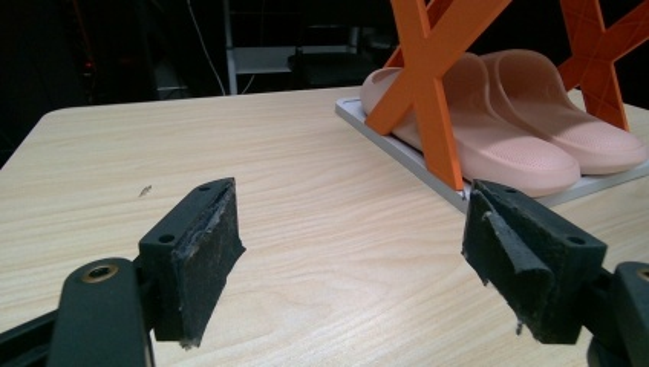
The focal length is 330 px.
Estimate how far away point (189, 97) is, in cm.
213.9
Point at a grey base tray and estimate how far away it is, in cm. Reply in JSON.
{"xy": [406, 155], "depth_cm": 30.9}
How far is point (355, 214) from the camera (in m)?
0.25
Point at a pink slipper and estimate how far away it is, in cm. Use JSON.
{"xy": [528, 95], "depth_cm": 34.0}
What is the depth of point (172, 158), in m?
0.31
